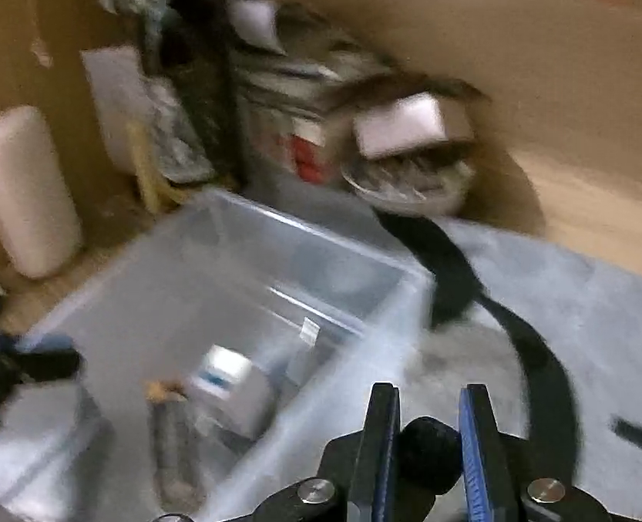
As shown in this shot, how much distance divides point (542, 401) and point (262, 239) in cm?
20.0

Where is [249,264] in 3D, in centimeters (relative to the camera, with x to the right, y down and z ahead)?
(-5.1, 0.2, 33.6)

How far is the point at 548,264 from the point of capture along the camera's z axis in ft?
1.09

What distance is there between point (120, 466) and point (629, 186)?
42.0cm

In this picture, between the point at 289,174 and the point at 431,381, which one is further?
the point at 289,174

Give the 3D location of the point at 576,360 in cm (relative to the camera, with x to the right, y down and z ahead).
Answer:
(15.9, 6.3, 26.4)

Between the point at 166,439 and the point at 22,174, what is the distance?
269 millimetres

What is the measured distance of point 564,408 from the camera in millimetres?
241

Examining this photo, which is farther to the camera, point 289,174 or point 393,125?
point 289,174

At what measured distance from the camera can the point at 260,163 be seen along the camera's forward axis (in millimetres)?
417

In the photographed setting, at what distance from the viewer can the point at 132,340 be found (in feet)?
0.96

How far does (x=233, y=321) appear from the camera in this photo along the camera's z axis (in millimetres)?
328

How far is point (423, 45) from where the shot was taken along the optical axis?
0.38 metres

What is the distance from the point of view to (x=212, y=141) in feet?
1.17

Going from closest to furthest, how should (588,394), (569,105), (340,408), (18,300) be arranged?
(340,408), (588,394), (569,105), (18,300)

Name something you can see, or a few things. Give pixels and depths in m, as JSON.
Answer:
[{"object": "bin", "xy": [252, 252], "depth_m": 0.323}]

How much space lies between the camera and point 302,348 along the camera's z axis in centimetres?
30.2

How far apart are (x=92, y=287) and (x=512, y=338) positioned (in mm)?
262
